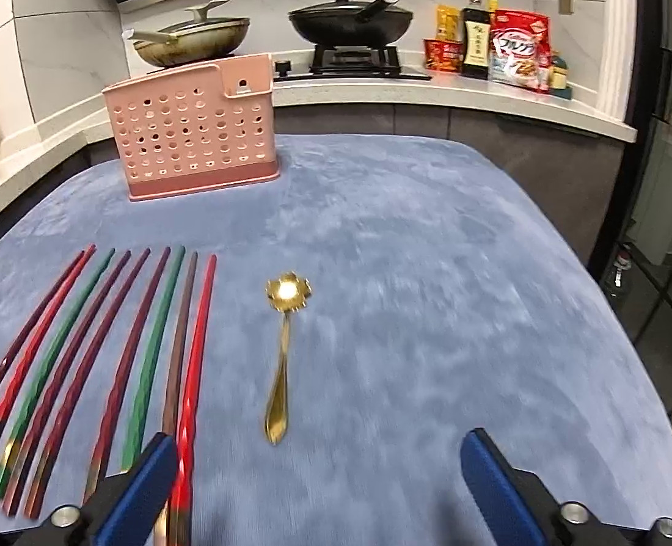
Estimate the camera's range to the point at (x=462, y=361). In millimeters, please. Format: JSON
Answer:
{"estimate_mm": 204}
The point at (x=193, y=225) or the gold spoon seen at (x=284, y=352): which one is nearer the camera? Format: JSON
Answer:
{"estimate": "gold spoon seen at (x=284, y=352)"}
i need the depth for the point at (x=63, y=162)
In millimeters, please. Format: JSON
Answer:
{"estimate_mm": 616}
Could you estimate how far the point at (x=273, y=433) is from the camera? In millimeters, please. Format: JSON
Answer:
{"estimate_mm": 169}
